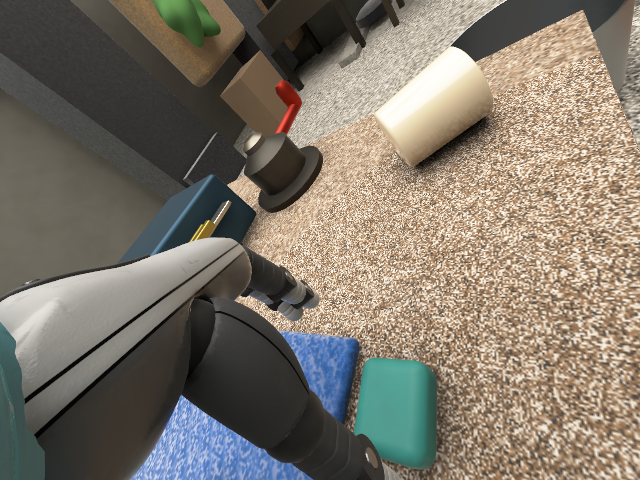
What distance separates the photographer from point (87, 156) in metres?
1.99

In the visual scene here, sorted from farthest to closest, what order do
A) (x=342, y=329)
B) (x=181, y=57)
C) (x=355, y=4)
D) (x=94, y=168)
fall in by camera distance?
(x=355, y=4)
(x=94, y=168)
(x=181, y=57)
(x=342, y=329)

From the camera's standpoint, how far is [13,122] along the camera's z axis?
1.74 meters

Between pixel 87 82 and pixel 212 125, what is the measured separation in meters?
1.19

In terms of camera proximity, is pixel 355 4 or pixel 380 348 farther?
pixel 355 4

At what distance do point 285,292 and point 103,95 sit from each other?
2148 mm

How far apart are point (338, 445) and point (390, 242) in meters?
0.22

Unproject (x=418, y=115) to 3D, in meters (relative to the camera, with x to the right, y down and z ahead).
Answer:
(0.098, -0.124, 0.284)

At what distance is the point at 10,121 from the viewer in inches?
68.11

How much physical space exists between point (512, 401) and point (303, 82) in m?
2.85

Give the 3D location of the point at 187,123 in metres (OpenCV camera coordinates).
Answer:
(-0.948, -0.833, 2.047)

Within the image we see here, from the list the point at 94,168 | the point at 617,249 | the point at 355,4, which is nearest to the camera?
the point at 617,249

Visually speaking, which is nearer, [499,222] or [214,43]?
[499,222]

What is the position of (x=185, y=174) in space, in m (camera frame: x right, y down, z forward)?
(-0.932, -0.454, 1.984)

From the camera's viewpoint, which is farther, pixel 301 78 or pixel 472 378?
pixel 301 78

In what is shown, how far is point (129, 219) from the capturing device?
2.13 m

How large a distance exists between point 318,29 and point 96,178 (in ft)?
7.51

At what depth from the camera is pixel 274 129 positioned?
6.906 feet

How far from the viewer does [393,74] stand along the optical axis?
151.6 centimetres

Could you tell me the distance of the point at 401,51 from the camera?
161.5 centimetres

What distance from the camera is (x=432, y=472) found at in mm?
175

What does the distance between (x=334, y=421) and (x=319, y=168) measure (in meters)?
0.43

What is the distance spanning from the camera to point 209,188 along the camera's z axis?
474 millimetres
